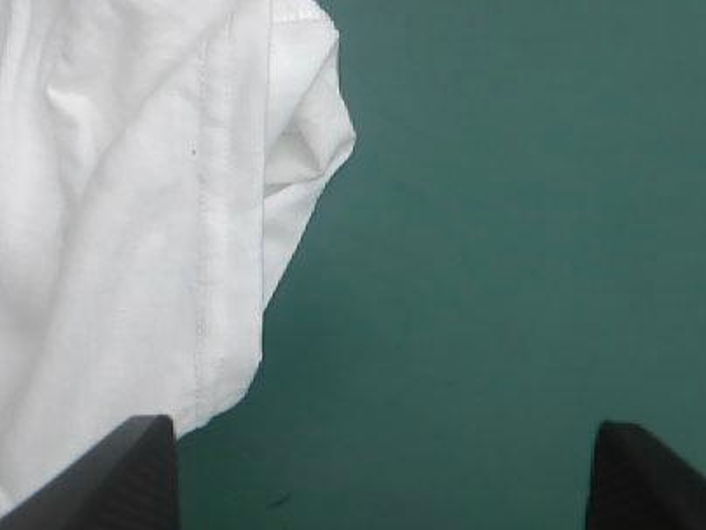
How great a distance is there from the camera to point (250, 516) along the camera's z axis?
11.63 inches

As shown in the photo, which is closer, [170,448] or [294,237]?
[170,448]

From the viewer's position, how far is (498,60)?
307 mm

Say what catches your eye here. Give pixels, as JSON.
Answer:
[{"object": "bunched sleeve", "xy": [299, 118]}]

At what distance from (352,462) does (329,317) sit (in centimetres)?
5.1

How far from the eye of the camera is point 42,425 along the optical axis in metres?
0.25

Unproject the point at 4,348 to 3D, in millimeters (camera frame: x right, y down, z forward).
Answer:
(-107, 26, 271)

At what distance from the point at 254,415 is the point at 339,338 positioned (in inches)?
1.53

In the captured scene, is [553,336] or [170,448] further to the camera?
[553,336]

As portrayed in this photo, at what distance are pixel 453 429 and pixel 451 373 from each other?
0.065 feet

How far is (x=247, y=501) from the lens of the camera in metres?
0.29

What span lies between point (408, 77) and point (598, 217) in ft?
0.28

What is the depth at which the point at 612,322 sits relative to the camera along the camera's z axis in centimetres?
31.5

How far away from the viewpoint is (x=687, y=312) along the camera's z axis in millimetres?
320

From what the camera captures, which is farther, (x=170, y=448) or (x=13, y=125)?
(x=13, y=125)

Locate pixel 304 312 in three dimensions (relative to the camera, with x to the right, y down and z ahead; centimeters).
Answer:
(-1.7, 1.6, 29.7)

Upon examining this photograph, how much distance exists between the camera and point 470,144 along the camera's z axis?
0.31 meters

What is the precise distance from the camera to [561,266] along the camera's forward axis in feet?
1.02
